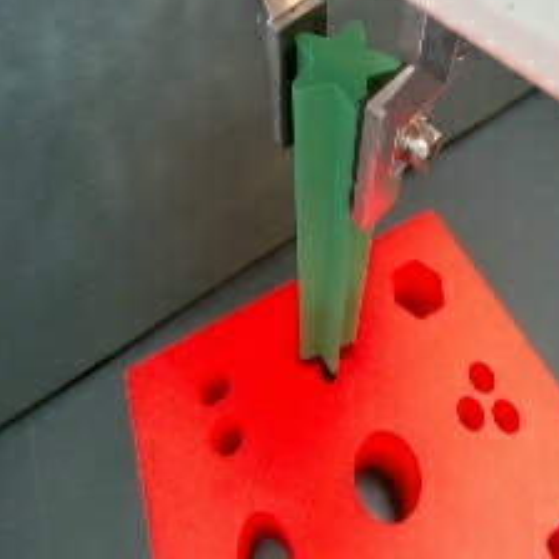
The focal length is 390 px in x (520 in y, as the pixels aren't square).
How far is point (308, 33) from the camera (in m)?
0.12
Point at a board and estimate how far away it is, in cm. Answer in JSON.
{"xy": [470, 457], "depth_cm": 21.0}
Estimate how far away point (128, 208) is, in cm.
28.9
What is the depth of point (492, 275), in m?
0.33
